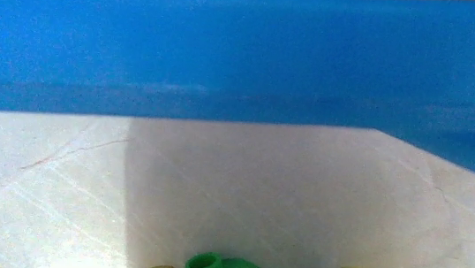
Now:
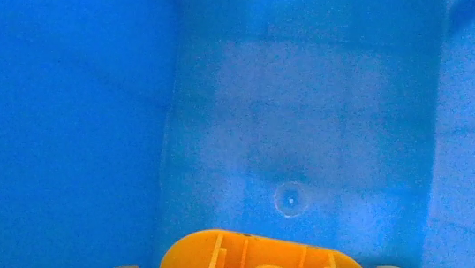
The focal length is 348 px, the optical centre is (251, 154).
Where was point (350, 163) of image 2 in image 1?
out of view
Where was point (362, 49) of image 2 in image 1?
out of view
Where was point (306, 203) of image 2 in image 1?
out of view
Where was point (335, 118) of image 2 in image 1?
out of view
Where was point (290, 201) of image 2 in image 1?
out of view
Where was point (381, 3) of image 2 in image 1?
out of view
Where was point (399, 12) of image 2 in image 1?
out of view
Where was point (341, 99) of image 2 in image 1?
out of view
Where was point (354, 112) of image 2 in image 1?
out of view
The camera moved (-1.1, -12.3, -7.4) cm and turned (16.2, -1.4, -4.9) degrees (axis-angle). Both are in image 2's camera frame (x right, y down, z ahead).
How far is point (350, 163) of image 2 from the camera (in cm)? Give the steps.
Match in image 1: out of view, so can't triangulate
Estimated depth: about 16.1 cm
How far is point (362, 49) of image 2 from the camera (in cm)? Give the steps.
Match in image 1: out of view, so can't triangulate
Estimated depth: about 16.2 cm
